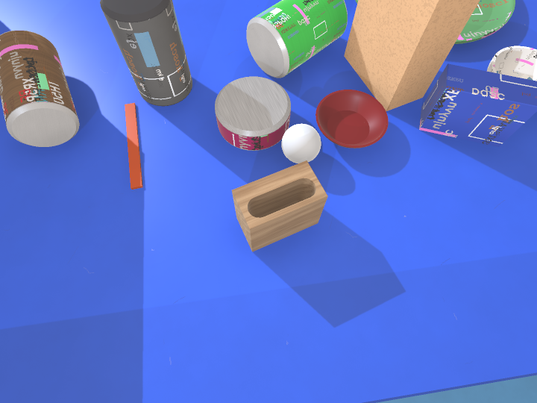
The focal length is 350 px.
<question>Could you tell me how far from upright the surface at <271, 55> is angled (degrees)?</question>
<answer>0</answer>
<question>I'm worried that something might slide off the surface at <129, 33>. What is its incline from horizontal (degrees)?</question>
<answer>90</answer>
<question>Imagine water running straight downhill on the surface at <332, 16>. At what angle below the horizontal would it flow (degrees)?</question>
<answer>54</answer>
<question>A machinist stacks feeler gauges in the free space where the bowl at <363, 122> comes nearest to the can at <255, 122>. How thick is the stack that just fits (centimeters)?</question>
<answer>2.8</answer>
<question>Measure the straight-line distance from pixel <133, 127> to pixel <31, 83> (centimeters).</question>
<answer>10.4</answer>
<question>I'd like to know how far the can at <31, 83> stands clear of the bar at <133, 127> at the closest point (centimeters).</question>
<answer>4.8</answer>
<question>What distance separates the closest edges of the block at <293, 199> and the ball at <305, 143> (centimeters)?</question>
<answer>2.6</answer>
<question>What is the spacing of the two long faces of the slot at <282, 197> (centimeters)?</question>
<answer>2.0</answer>
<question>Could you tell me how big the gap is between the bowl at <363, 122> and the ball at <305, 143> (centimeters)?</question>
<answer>0.6</answer>
